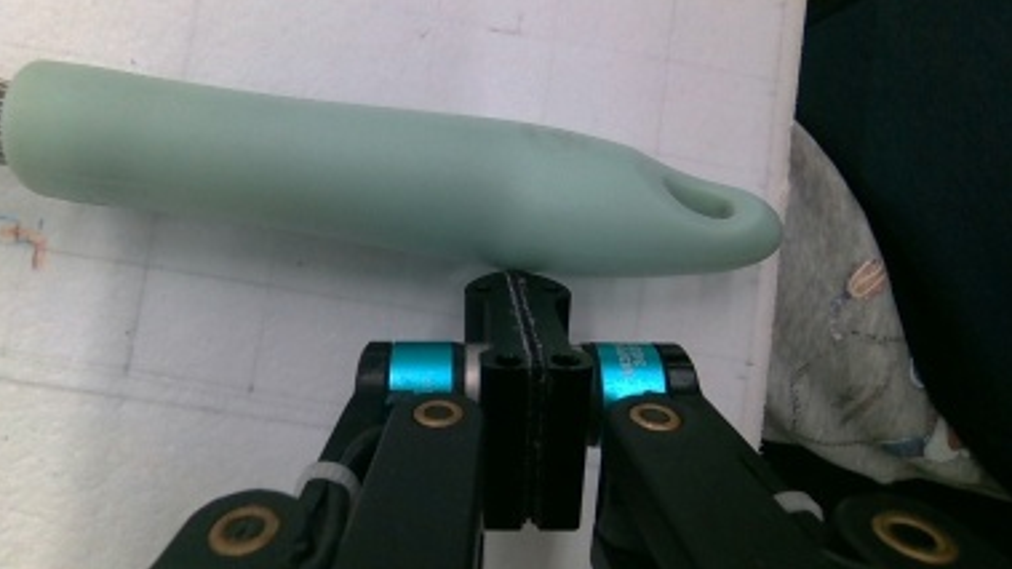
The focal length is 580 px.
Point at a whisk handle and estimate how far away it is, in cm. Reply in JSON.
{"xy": [345, 174], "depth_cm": 9.8}
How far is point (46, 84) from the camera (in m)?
0.10
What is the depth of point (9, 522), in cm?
10.6
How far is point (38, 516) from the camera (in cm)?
10.6
